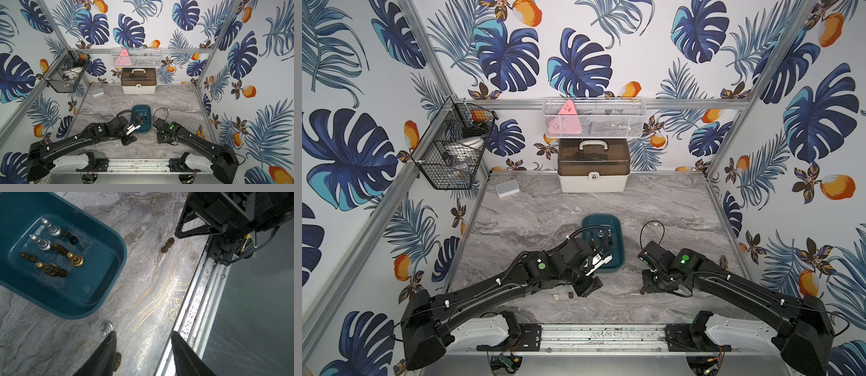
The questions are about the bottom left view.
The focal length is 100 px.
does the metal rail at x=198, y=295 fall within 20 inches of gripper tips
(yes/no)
yes
